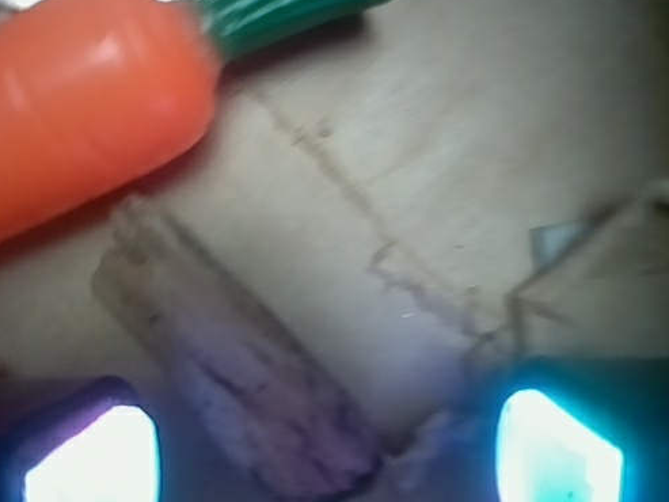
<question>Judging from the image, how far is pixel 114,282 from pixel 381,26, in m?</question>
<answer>Around 0.067 m.</answer>
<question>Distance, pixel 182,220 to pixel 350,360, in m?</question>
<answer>The distance is about 0.040 m.</answer>
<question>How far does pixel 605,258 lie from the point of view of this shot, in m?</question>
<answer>About 0.084 m from the camera.</answer>
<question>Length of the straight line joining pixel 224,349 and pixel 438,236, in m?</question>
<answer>0.043 m or so.</answer>
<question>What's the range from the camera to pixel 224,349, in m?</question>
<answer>The camera is 0.072 m from pixel 224,349.</answer>
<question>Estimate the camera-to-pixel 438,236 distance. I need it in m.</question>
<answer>I'd say 0.083 m.</answer>
